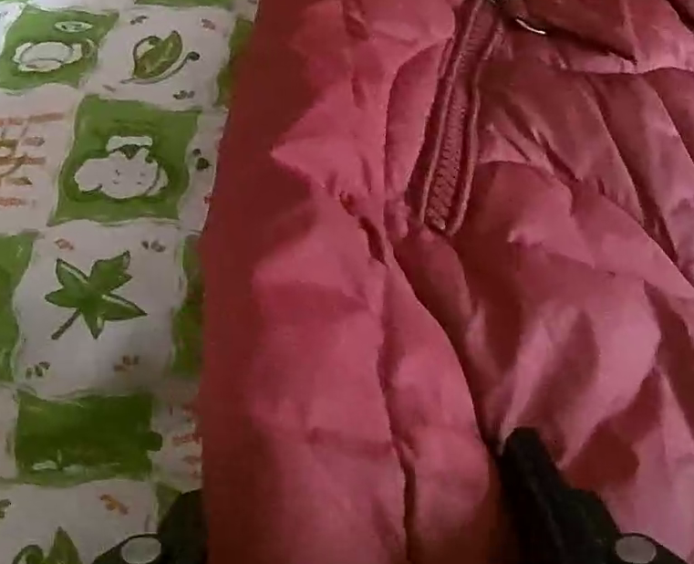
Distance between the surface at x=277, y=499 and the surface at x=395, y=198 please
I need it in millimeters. ~81 mm
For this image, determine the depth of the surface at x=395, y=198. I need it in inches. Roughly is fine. The camera is 5 in from the surface at x=395, y=198.
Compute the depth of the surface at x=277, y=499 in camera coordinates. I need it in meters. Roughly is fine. It's 0.08 m away.
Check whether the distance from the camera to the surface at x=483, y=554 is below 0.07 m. no
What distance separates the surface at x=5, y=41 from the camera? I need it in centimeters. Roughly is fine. Its depth is about 16 cm.
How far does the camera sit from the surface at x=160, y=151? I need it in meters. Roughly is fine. Close to 0.16 m.
